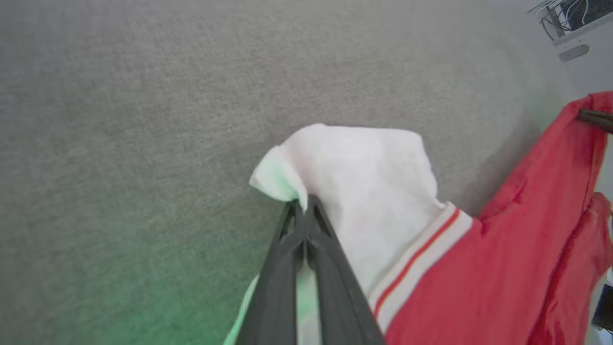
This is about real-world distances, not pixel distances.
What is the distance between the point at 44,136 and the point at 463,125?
0.967 feet

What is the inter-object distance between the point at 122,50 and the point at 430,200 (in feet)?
0.676

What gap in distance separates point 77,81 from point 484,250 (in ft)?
0.897

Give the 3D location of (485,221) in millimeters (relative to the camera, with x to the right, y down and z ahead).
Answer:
(142, 47, 183)

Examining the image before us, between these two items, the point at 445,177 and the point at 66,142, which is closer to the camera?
the point at 66,142

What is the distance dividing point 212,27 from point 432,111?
0.185m

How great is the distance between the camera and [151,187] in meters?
0.117

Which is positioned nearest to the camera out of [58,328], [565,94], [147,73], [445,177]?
[58,328]

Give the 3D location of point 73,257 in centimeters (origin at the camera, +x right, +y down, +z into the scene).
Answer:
(-10.1, 4.2, 9.9)

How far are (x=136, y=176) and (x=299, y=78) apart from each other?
11.5cm

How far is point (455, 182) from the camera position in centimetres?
19.5

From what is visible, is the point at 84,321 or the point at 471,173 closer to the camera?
the point at 84,321

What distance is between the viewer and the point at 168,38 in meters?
0.135

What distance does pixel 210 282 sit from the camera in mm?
114

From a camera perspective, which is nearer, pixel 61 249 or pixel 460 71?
pixel 61 249

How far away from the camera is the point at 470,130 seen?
22.2 cm

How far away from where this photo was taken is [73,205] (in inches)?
4.09

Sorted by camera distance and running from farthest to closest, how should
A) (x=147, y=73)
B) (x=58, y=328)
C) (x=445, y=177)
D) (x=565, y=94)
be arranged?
1. (x=565, y=94)
2. (x=445, y=177)
3. (x=147, y=73)
4. (x=58, y=328)

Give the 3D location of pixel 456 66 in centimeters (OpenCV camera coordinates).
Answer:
(15.9, -10.1, 24.7)

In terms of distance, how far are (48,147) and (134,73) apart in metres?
0.054

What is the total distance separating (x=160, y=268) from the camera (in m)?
0.108

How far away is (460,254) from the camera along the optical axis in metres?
0.159

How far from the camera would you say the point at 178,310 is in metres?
0.107
